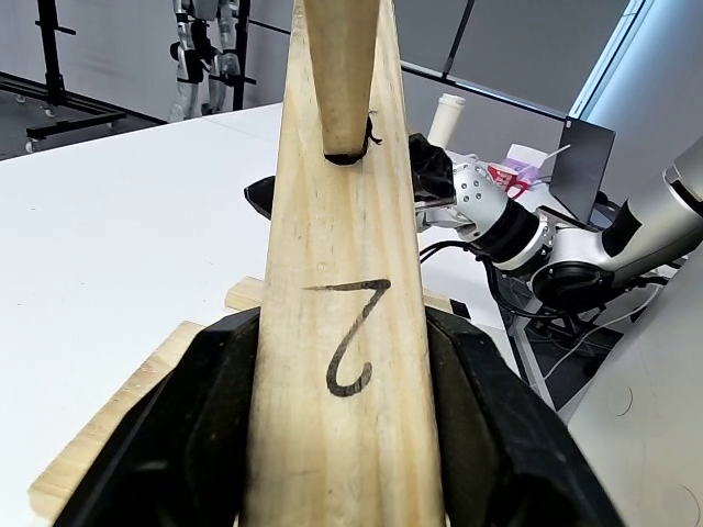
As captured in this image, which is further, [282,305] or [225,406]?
[282,305]

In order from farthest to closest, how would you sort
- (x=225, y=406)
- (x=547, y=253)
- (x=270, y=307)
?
1. (x=547, y=253)
2. (x=270, y=307)
3. (x=225, y=406)

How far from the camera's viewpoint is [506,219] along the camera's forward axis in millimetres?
345

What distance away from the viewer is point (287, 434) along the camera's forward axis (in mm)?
72

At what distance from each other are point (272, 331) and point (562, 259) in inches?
14.24

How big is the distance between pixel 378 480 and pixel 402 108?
108 millimetres

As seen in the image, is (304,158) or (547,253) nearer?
(304,158)

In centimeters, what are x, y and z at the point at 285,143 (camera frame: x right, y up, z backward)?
(-2.1, 4.6, -10.7)

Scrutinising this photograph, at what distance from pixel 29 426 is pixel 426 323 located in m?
0.262

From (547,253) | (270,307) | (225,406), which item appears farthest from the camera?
(547,253)

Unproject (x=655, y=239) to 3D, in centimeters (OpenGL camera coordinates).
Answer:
(27.4, 4.3, -30.0)

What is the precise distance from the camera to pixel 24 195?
0.389m

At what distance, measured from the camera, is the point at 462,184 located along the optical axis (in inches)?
13.01

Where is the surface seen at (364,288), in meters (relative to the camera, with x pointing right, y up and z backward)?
(0.003, 0.000, -0.086)

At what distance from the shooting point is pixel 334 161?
0.103 meters

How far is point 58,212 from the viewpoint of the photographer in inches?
15.04

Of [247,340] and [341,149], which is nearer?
[247,340]

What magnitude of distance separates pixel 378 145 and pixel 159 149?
64.1 cm

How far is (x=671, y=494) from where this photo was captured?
0.183m

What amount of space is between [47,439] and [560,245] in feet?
1.506

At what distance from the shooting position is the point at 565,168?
1.004 metres

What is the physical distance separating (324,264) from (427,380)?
0.040m

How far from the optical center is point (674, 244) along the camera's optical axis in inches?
11.57
